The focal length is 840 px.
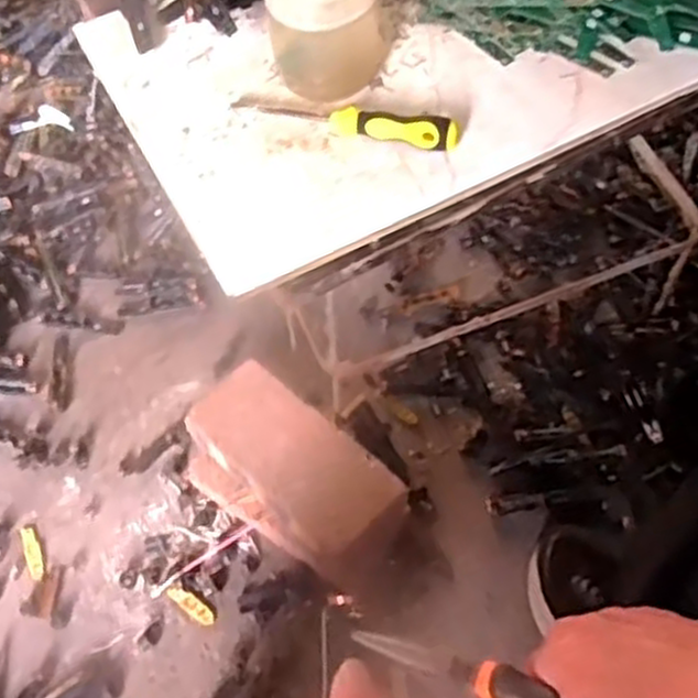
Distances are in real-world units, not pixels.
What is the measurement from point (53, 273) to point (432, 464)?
0.52m

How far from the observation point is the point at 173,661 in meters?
0.81

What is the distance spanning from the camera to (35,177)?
1079mm

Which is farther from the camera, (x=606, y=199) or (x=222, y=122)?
(x=606, y=199)

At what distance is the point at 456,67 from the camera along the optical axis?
596mm

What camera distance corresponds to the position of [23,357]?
981 millimetres

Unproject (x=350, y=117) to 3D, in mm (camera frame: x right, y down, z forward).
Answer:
(1, -154, 560)

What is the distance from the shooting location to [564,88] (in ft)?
1.92

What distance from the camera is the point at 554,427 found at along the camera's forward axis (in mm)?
917

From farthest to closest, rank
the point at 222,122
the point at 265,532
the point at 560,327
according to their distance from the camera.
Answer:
the point at 560,327 > the point at 265,532 > the point at 222,122

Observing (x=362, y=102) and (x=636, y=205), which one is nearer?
(x=362, y=102)

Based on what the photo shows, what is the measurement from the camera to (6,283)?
1016 mm

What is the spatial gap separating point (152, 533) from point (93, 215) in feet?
1.40

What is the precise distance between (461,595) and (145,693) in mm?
316

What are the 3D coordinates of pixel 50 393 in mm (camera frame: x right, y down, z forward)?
(-343, 51, 957)

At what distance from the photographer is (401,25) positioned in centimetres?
62.3

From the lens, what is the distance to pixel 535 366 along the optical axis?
0.96 metres

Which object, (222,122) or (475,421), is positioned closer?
(222,122)

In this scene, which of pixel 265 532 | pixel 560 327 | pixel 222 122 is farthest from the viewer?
pixel 560 327

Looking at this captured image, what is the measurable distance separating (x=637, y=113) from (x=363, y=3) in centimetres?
20.0

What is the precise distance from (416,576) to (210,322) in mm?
385

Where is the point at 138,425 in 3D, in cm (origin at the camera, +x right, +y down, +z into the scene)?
(-23.6, 8.5, 93.7)

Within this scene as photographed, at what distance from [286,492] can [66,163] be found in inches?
22.13
